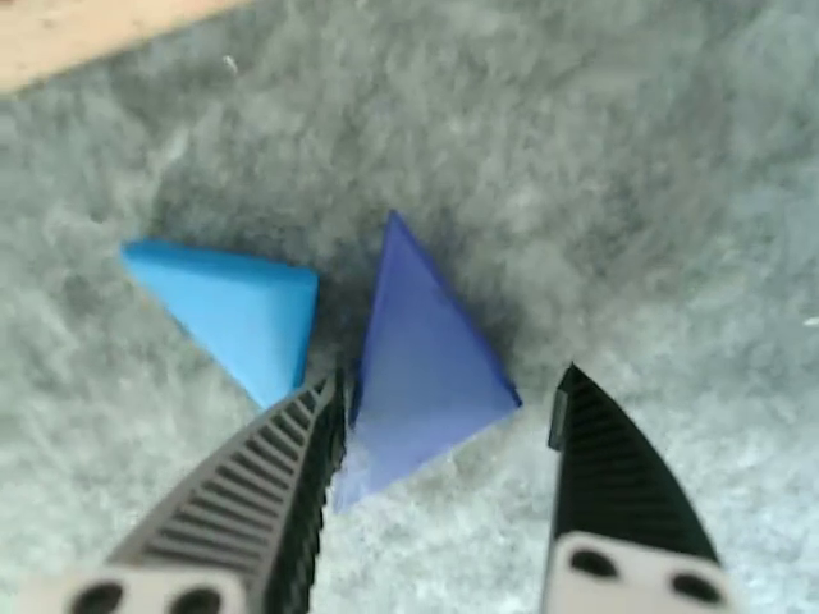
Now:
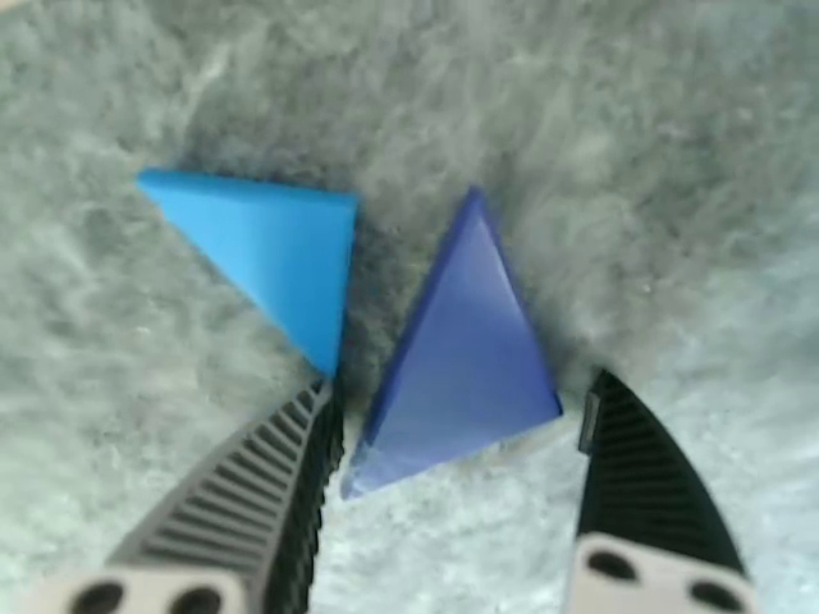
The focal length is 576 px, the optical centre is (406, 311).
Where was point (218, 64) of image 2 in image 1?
[179, 145]
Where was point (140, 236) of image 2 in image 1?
[115, 296]
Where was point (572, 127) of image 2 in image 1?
[505, 184]
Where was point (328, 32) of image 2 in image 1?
[278, 111]
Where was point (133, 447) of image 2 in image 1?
[120, 487]
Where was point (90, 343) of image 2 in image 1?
[74, 395]
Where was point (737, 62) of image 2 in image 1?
[648, 121]
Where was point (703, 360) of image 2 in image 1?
[641, 382]
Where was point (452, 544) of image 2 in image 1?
[422, 563]
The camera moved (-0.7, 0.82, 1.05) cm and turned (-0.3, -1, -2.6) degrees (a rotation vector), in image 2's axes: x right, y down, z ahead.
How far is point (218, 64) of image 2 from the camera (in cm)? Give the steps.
Same point in image 1: (179, 145)
Lens distortion: small
Without the rotation = (179, 145) rotated by (0.3, 1, 2.6) degrees = (198, 133)
Shift in y = 133 − 64 = 69 px
Pixels from centre = 133 − 311 = -178 px
Depth = (focal length × move down − pixels from centre × move ahead) / shift = (576 × 0.82 − (-178) × 1.05) / 69 = (472.32 − (-186.9)) / 69 = 659.22 / 69 = 9.6 cm
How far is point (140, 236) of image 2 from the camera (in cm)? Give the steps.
Same point in image 1: (115, 296)
Lens distortion: small
Without the rotation = (115, 296) rotated by (0.3, 1, 2.6) degrees = (128, 280)
Shift in y = 280 − 236 = 44 px
Pixels from centre = 280 − 311 = -31 px
Depth = (focal length × move down − pixels from centre × move ahead) / shift = (576 × 0.82 − (-31) × 1.05) / 44 = (472.32 − (-32.55)) / 44 = 504.87 / 44 = 11.5 cm
